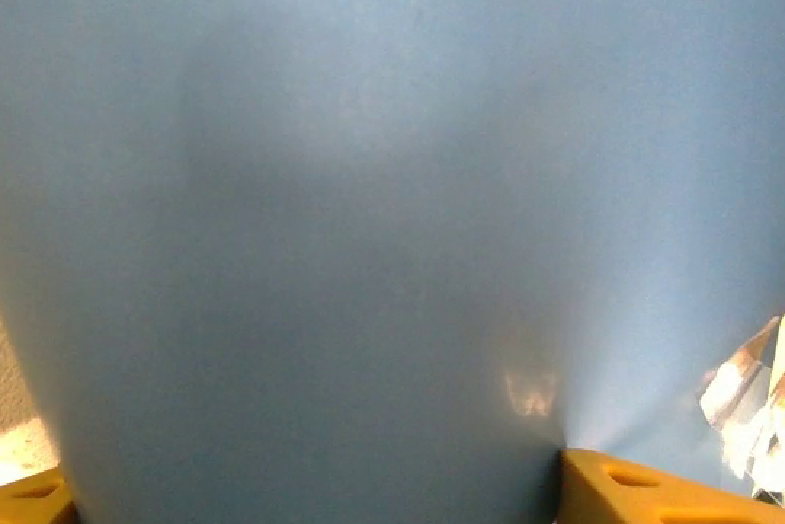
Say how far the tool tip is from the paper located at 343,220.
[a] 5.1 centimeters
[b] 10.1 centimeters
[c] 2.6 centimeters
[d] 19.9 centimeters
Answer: [a]
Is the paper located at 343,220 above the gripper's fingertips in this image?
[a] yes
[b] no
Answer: [a]
